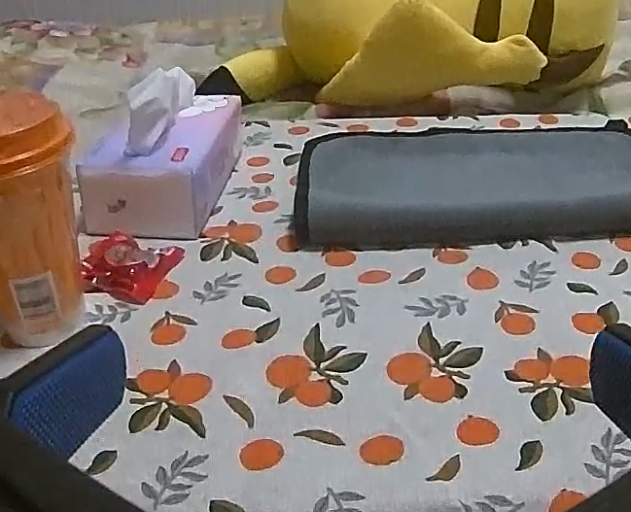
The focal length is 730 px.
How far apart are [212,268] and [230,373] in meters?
0.111

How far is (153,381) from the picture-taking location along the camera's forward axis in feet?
1.287

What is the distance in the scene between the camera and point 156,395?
381mm

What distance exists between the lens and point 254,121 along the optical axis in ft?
2.359

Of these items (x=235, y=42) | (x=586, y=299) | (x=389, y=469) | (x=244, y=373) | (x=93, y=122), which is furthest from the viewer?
(x=235, y=42)

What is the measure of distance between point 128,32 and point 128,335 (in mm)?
759

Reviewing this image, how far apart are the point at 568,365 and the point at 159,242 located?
295 millimetres

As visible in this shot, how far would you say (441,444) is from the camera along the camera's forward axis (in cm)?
34.1

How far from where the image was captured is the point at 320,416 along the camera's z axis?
364 mm

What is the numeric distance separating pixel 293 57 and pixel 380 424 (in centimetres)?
56.7

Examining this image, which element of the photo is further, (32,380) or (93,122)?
(93,122)

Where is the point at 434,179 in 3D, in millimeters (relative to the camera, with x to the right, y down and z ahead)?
(92, -59, 557)

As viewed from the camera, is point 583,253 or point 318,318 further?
point 583,253

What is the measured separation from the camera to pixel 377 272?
47.4 cm

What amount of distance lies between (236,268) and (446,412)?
18.8 cm

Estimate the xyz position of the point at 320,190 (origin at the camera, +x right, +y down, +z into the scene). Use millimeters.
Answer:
(4, -48, 535)

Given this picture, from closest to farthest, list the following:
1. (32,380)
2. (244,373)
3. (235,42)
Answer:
(32,380)
(244,373)
(235,42)

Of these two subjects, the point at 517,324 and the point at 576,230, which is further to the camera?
the point at 576,230

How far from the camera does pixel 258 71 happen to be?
2.683 ft

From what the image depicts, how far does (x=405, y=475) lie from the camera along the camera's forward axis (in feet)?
1.065

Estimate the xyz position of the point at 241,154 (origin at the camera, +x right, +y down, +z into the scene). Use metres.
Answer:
(-0.067, -0.090, 0.649)

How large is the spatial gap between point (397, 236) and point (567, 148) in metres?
0.211

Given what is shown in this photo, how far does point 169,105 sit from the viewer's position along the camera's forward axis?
508 mm
